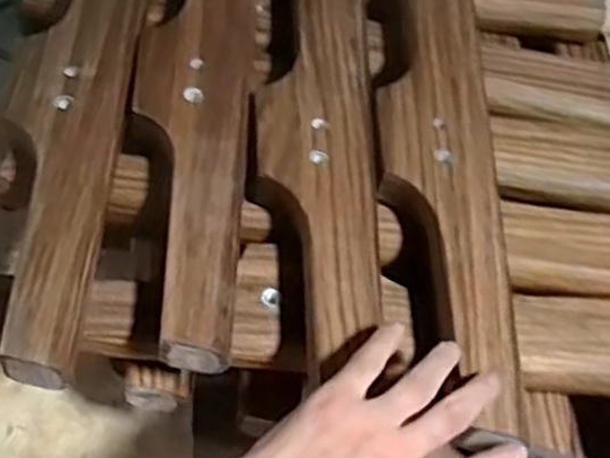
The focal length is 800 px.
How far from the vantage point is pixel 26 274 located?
1.609ft

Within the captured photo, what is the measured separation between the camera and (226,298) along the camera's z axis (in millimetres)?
509

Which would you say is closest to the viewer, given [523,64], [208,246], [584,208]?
[208,246]

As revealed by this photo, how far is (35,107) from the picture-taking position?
1.875 feet

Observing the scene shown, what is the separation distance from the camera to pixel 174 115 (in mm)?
589

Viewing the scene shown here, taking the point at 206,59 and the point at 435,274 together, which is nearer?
the point at 435,274

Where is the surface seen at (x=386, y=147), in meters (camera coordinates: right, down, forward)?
(0.059, -0.060, 0.602)

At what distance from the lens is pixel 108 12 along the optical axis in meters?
0.64

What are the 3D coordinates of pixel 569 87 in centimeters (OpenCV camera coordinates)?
(22.9, -12.3, 73.0)

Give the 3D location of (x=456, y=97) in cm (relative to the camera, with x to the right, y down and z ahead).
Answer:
(11.6, -10.1, 64.0)

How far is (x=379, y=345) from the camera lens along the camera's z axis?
46.6cm

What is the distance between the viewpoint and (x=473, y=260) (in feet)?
1.81

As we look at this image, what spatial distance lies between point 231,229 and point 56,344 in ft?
0.46

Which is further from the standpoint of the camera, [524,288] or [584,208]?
[584,208]

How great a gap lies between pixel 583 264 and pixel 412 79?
7.47 inches

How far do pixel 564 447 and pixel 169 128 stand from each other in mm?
360

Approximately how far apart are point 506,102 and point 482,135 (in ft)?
0.35

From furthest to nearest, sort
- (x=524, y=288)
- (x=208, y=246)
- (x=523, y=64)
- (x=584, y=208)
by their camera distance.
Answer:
(x=523, y=64), (x=584, y=208), (x=524, y=288), (x=208, y=246)

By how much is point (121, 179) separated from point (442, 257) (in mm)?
240

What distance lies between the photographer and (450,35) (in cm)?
68.2

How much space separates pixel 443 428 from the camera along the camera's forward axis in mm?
446

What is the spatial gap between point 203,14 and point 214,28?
0.02 metres

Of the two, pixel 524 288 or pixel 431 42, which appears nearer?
pixel 524 288
